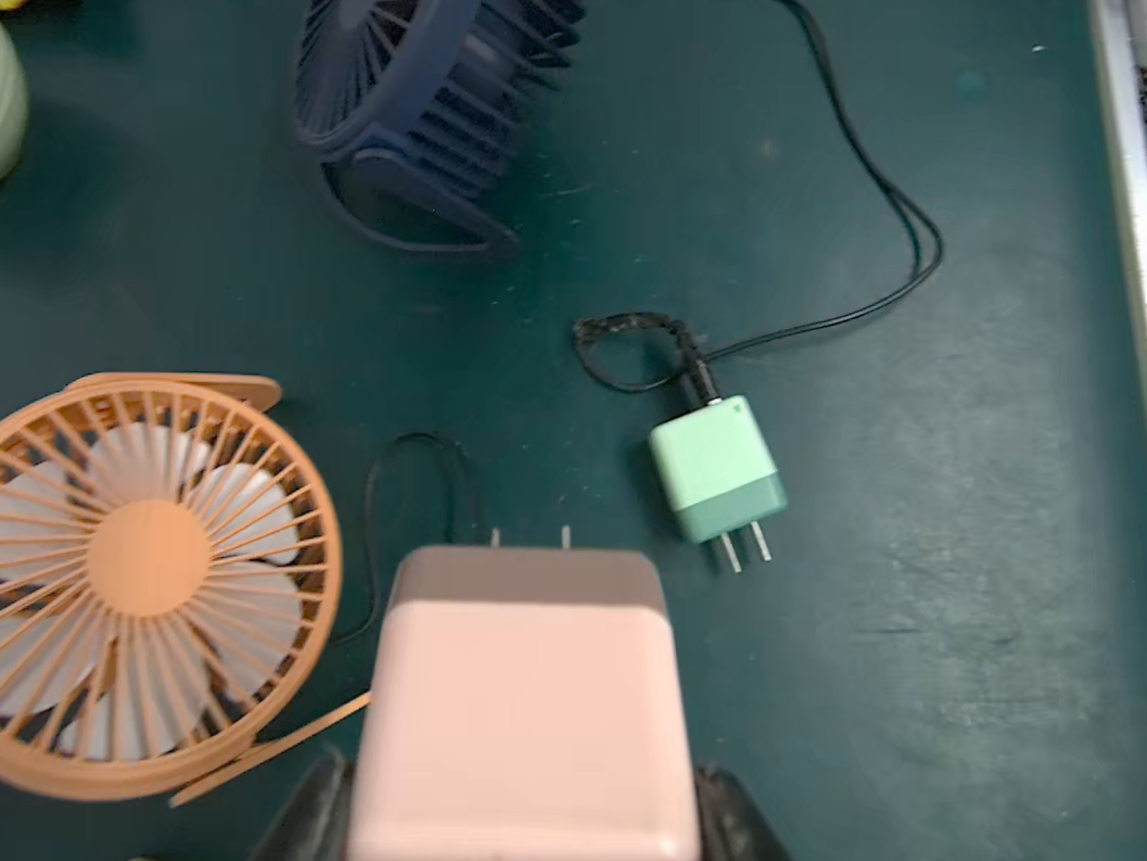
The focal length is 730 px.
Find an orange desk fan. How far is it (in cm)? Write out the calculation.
Location: (120, 553)
Opposite edges: (32, 405), (210, 789)
Span in the image = √((210 − 32)² + (789 − 405)²) = 423 px
True span ≈ 13.1 cm
Distance = focal length × true span / span in the image = 730 × 13.1 / 423 = 22.6 cm
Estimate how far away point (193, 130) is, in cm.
38.3
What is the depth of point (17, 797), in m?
0.32
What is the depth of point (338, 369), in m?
0.34
